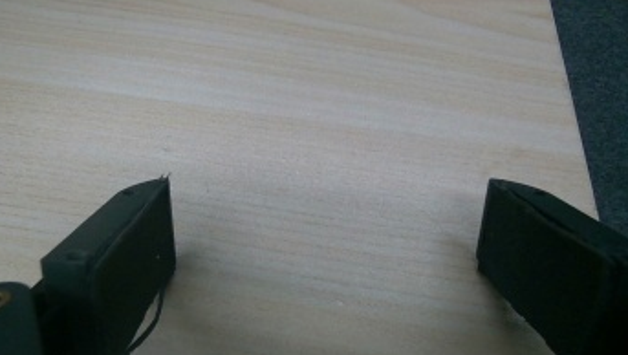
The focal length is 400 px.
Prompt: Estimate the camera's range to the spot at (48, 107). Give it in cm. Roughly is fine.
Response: Somewhere near 13 centimeters.

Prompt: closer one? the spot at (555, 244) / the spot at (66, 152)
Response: The spot at (555, 244), I think.

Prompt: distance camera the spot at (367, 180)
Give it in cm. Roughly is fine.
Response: Approximately 12 centimeters.

